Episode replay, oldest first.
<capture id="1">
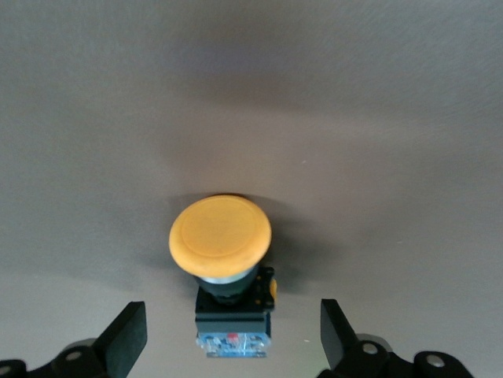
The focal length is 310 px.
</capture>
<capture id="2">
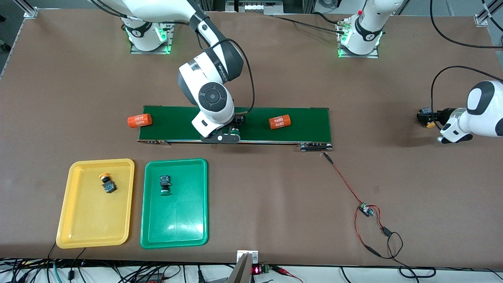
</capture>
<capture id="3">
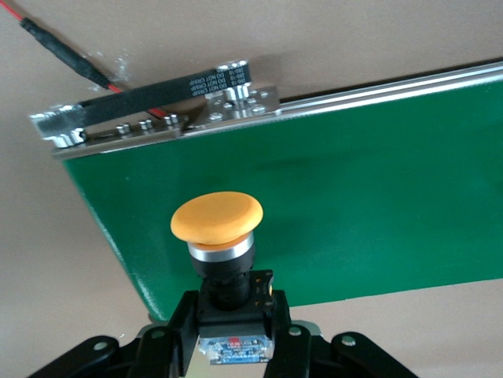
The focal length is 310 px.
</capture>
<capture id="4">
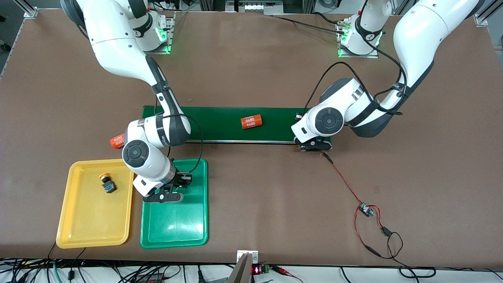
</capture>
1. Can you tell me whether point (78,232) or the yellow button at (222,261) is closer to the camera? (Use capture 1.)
the yellow button at (222,261)
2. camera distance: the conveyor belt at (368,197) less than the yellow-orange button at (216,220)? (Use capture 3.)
no
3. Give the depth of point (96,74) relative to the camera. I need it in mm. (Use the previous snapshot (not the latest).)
approximately 210mm
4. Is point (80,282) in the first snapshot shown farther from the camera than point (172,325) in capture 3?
yes
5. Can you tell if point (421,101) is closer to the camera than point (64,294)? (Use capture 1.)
yes
